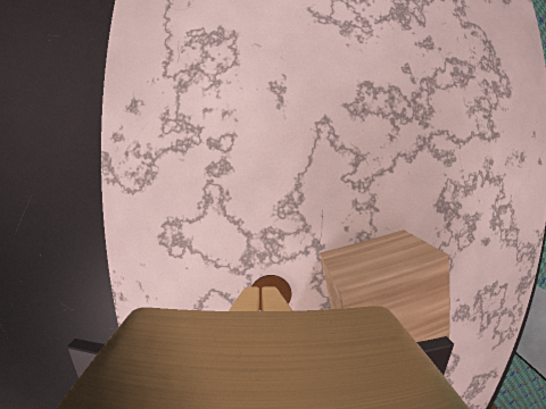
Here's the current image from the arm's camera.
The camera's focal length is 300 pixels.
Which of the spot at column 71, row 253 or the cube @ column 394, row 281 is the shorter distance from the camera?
the cube @ column 394, row 281

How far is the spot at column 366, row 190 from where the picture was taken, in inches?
6.6 inches

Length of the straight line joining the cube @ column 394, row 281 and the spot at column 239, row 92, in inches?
5.0 inches

